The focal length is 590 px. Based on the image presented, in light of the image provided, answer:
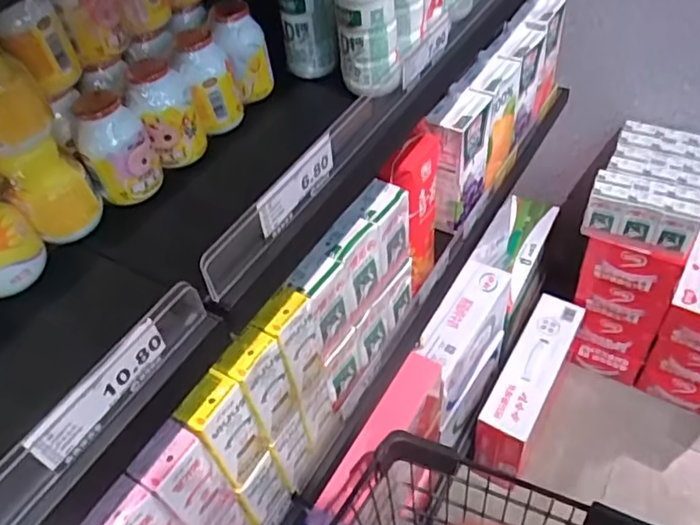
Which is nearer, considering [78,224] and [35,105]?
[35,105]

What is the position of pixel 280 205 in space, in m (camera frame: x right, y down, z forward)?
(-0.050, -0.041, 0.426)

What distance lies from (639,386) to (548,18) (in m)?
0.95

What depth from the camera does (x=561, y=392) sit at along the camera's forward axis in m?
1.50

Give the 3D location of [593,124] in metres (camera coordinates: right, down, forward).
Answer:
(0.595, -0.337, 1.443)

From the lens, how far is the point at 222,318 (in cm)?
39.0

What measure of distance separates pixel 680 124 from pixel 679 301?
37.6 centimetres

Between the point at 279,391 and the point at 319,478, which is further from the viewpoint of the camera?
the point at 319,478

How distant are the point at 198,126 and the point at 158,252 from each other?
11.7 centimetres

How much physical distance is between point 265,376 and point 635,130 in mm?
1091

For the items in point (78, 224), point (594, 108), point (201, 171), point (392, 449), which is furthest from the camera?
point (594, 108)

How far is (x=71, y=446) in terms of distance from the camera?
0.33 m

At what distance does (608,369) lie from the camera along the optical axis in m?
1.47

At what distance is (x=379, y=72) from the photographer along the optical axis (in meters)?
0.52

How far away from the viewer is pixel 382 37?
495 mm

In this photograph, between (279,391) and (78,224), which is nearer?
(78,224)

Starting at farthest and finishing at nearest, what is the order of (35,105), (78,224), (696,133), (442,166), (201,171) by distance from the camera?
(696,133)
(442,166)
(201,171)
(78,224)
(35,105)

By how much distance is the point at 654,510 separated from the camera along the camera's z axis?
137.8 centimetres

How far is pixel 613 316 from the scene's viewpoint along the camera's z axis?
135.2 centimetres

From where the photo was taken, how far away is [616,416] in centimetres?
142.7

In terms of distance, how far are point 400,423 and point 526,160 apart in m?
0.55

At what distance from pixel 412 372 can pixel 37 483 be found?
64.0 centimetres

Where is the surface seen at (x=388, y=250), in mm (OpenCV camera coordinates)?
(44, -14, 678)
